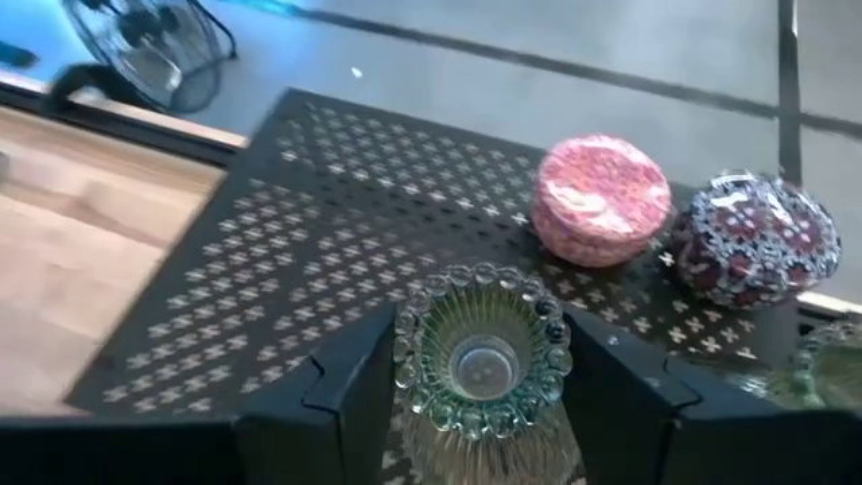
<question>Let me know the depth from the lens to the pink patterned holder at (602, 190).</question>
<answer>20.4 centimeters</answer>
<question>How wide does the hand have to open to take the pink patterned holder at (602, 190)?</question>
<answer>5.9 centimeters</answer>
